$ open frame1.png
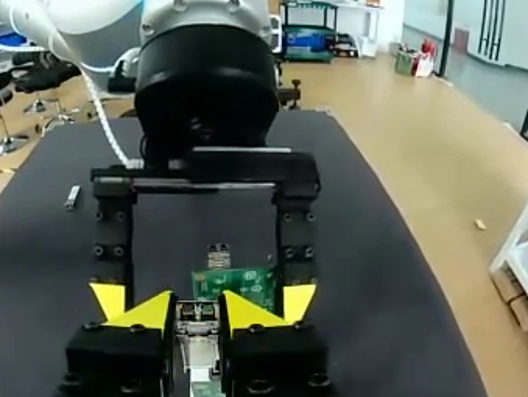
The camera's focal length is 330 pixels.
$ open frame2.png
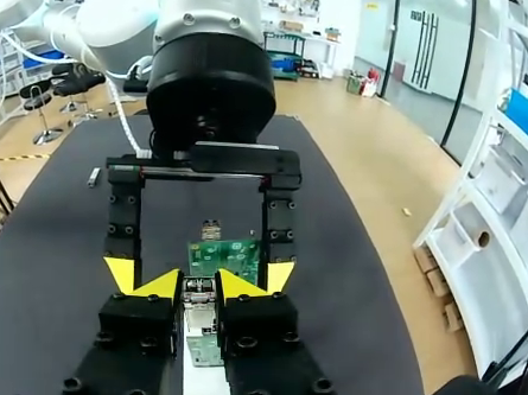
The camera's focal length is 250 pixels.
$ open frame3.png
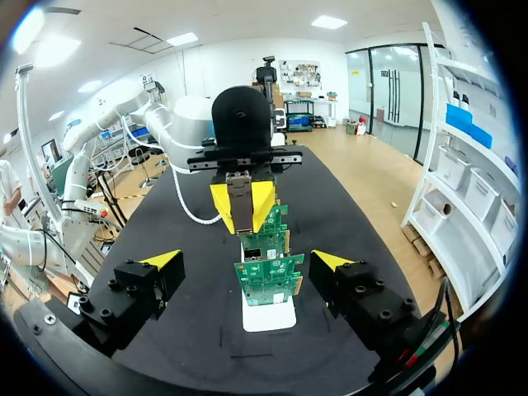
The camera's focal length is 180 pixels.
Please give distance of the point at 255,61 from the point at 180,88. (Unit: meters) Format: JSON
{"result_m": 1.88}
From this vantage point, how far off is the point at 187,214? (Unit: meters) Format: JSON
{"result_m": 0.46}
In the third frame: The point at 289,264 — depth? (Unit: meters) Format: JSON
{"result_m": 0.15}
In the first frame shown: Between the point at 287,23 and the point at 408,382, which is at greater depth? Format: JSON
{"result": "point at 287,23"}
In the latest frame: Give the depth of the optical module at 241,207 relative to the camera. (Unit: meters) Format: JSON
{"result_m": 0.11}
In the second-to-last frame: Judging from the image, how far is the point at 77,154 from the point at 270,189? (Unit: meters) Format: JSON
{"result_m": 0.54}
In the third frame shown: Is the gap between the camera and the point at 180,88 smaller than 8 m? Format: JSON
{"result": true}
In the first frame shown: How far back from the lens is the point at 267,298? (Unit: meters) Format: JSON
{"result_m": 0.22}
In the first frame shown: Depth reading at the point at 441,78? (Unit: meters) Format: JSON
{"result_m": 3.58}
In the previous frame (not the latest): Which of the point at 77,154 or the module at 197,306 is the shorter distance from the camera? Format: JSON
{"result": "module at 197,306"}
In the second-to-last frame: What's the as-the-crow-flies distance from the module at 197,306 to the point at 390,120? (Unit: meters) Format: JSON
{"result_m": 3.54}
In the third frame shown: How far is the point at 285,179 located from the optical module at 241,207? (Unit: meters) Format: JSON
{"result_m": 0.46}
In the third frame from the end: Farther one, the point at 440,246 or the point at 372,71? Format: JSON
{"result": "point at 372,71"}
